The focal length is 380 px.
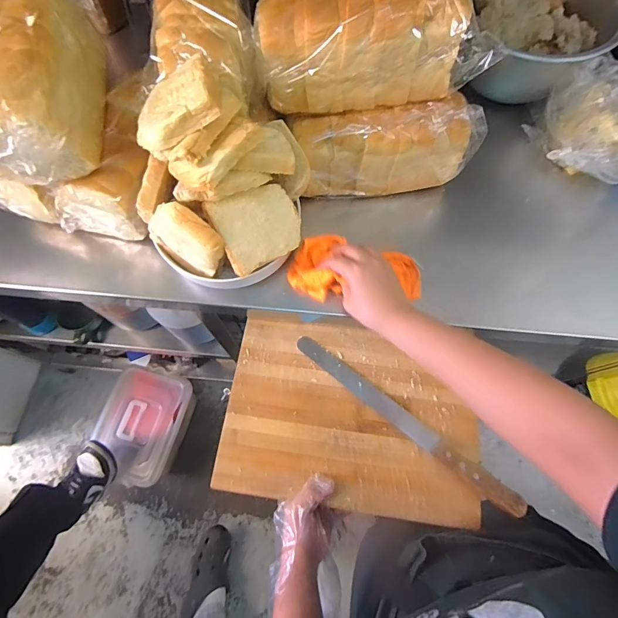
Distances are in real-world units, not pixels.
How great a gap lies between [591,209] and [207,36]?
0.648m

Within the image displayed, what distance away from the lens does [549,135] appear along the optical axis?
0.588m

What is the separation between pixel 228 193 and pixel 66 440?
4.219ft

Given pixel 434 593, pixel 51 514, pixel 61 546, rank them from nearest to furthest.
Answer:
pixel 434 593
pixel 51 514
pixel 61 546

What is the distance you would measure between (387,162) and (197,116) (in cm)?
26.4

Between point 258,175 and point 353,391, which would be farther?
point 353,391

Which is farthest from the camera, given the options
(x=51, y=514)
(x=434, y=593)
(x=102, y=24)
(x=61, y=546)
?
(x=61, y=546)

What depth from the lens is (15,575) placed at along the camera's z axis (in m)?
0.838

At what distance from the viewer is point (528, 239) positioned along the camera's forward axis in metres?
0.752

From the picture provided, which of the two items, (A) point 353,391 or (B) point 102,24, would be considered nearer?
(A) point 353,391

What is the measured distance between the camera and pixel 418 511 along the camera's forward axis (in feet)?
1.629

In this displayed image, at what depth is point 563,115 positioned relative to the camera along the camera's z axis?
22.29 inches

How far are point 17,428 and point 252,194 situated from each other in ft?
4.451

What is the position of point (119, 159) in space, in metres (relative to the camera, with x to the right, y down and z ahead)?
(-0.232, -0.183, 0.463)

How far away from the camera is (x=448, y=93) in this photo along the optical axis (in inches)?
18.75

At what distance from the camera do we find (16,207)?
1.665 ft

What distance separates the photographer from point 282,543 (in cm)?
47.6

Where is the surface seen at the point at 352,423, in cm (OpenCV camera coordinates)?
(6.2, 16.3, 54.0)

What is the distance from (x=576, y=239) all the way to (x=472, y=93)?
0.323 meters

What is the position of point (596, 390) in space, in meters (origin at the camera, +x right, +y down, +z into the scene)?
(0.595, 0.168, 0.785)

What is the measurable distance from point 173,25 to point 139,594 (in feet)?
4.582

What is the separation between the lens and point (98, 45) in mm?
481

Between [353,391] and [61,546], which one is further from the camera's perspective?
[61,546]
